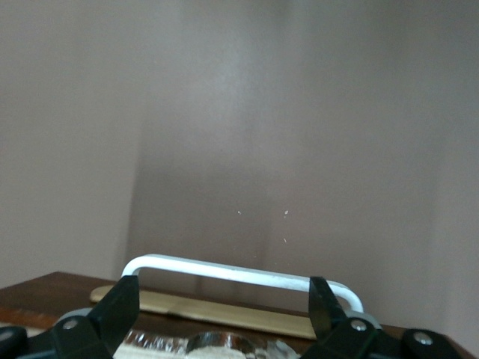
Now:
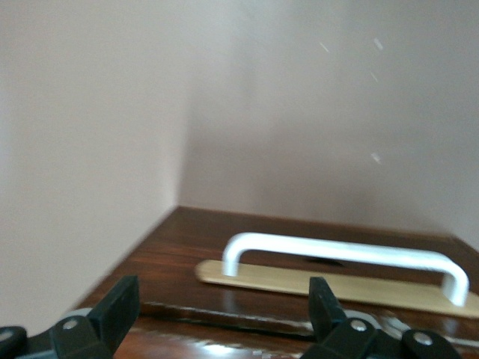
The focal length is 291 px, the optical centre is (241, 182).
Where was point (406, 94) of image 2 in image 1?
[315, 258]
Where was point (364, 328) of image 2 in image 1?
on the gripper
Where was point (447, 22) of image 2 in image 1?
[343, 199]
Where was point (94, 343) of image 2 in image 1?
on the gripper
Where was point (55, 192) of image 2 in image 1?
out of view
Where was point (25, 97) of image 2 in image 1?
out of view
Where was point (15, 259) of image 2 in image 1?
out of view
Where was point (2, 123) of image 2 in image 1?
out of view
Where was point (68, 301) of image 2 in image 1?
out of view
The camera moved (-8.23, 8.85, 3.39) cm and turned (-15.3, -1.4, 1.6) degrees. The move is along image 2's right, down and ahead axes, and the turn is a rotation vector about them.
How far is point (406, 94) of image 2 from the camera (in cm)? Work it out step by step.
Match in image 1: (315, 258)
Lens distortion: small
With the camera's turn undone = (315, 258) rotated by (15.3, 1.4, -1.6) degrees = (321, 177)
Shift in x = 321 - 406 = -85 px
Pixels from centre = 321 - 241 = 80 px
Depth = (focal length · move right - pixels from centre · move ahead) / shift = (291 · (-8.23) - 80 · 3.39) / (-85) = (-2394.93 - 271.2) / (-85) = -2666.13 / (-85) = 31.4 cm
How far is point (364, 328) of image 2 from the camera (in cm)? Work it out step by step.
Match in image 1: it moves with the camera, so can't triangulate
Estimated depth ≈ 10.1 cm
